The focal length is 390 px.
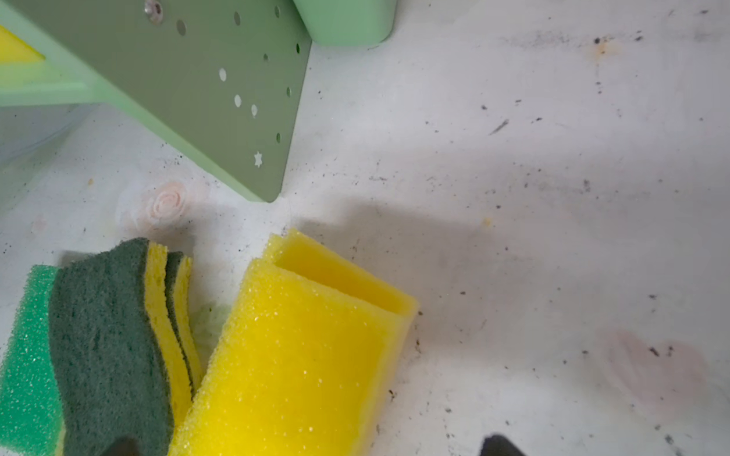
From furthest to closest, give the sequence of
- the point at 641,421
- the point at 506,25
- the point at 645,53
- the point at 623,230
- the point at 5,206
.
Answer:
1. the point at 5,206
2. the point at 506,25
3. the point at 645,53
4. the point at 623,230
5. the point at 641,421

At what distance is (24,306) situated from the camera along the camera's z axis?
0.246 meters

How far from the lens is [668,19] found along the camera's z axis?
8.76 inches

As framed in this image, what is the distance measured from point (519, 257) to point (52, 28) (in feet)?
0.685

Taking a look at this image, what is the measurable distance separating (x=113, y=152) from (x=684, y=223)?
1.199 ft

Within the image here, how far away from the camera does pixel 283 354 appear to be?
0.151m

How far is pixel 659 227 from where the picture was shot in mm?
197

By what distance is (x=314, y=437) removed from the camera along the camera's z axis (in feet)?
0.462

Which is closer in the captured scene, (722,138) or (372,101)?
(722,138)

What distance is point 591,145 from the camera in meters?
0.214

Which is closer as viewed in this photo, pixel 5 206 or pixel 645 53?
pixel 645 53

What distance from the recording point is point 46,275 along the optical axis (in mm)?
243

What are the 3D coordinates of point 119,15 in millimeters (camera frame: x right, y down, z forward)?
(-87, -71, 129)

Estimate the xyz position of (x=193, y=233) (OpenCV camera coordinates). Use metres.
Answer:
(-0.120, 0.004, 0.256)

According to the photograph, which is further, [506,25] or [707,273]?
[506,25]

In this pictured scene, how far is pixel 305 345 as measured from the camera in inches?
5.92

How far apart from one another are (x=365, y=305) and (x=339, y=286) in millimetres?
30

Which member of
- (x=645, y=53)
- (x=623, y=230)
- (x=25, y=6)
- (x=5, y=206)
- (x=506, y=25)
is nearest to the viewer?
(x=25, y=6)

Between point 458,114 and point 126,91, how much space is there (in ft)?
0.565

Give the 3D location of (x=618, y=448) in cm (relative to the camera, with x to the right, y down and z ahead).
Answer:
(10.3, 8.6, 17.8)

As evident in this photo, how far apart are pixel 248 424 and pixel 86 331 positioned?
120mm

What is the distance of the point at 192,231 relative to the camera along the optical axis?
257 mm

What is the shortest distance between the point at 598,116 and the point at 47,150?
1.371 feet
